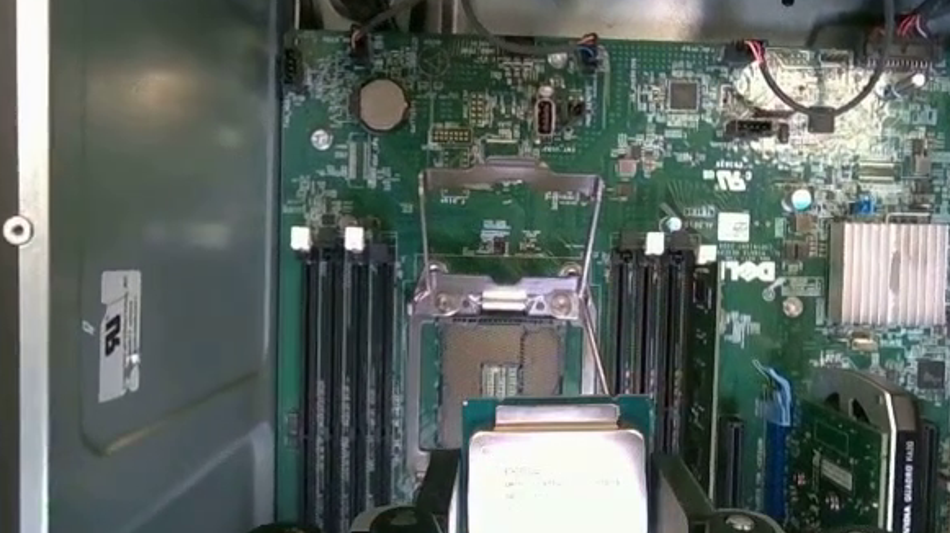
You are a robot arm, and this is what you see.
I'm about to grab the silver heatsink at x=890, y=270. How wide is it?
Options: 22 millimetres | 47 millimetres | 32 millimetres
47 millimetres
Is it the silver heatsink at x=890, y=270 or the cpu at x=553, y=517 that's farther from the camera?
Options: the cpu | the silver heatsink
the silver heatsink
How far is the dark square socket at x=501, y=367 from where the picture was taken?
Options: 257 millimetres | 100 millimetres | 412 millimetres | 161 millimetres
257 millimetres
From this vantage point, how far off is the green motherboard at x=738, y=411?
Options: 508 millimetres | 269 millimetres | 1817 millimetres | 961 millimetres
269 millimetres
